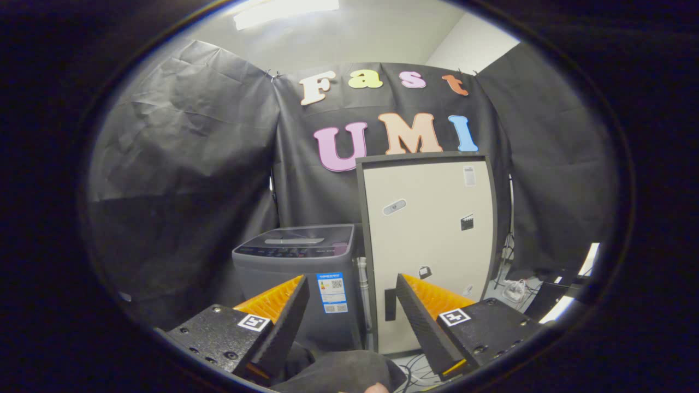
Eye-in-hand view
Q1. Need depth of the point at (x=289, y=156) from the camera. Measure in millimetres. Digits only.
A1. 651

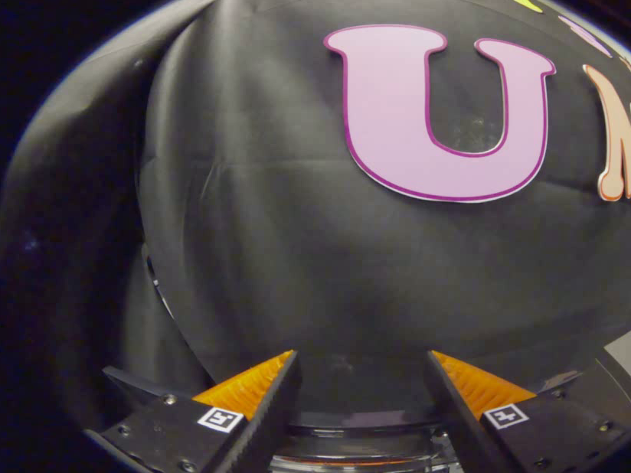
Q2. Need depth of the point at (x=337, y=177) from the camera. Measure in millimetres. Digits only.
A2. 286

